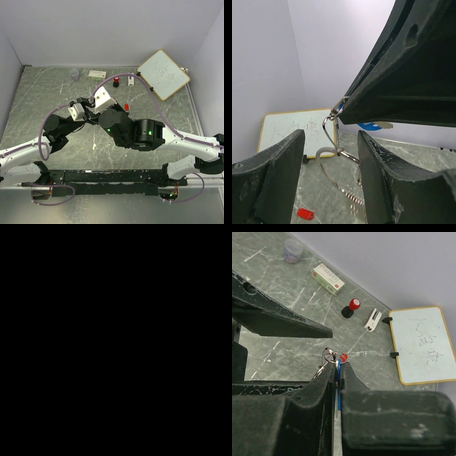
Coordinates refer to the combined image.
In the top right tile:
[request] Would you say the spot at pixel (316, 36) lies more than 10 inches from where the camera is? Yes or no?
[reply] yes
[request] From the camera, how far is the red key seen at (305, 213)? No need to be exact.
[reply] 47 centimeters
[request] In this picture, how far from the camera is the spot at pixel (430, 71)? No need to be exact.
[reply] 10 centimeters
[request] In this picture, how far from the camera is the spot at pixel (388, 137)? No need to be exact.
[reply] 81 centimeters
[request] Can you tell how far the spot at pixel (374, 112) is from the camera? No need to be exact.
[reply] 13 centimeters
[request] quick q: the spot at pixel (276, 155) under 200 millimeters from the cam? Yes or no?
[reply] yes
